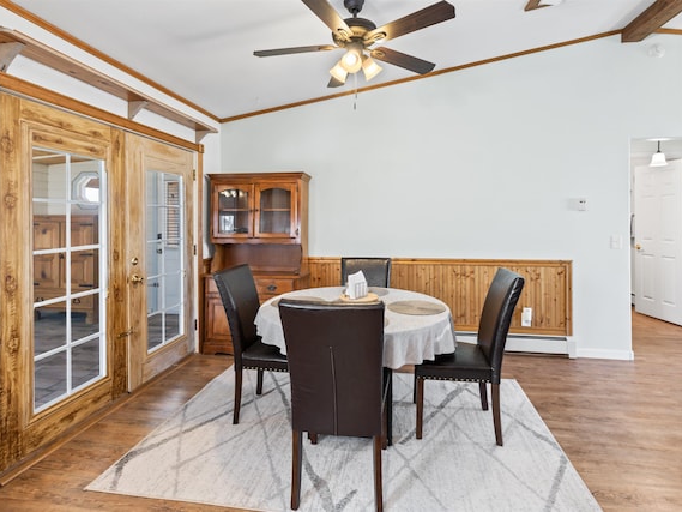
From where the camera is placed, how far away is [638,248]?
6092 mm

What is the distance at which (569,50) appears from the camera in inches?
160

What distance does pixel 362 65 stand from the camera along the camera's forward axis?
2.69 m

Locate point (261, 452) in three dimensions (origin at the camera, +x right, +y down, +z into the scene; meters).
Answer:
(-0.43, 1.08, 2.37)

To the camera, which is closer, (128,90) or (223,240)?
(128,90)

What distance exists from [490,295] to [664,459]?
1226mm

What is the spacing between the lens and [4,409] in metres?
2.14

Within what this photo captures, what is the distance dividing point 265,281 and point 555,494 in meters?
2.84

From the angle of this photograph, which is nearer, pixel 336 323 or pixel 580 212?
pixel 336 323

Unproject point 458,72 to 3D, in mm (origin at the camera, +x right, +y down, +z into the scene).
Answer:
(1148, -1793, 4255)

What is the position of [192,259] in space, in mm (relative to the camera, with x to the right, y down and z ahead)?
(-1398, 34, 4080)

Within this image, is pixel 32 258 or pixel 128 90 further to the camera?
pixel 128 90

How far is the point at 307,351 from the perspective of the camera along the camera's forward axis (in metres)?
1.83

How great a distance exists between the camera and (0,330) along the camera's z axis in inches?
83.1

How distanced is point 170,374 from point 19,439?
1.42 m

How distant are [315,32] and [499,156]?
2.19m

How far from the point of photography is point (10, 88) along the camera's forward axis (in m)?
2.10

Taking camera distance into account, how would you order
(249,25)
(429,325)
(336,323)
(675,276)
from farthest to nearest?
1. (675,276)
2. (249,25)
3. (429,325)
4. (336,323)

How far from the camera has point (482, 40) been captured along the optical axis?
144 inches

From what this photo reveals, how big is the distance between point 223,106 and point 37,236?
2344 millimetres

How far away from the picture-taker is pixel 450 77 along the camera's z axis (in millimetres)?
4270

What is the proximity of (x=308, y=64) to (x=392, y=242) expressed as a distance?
1860 mm

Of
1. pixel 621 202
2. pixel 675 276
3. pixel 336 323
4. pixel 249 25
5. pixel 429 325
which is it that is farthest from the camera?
pixel 675 276
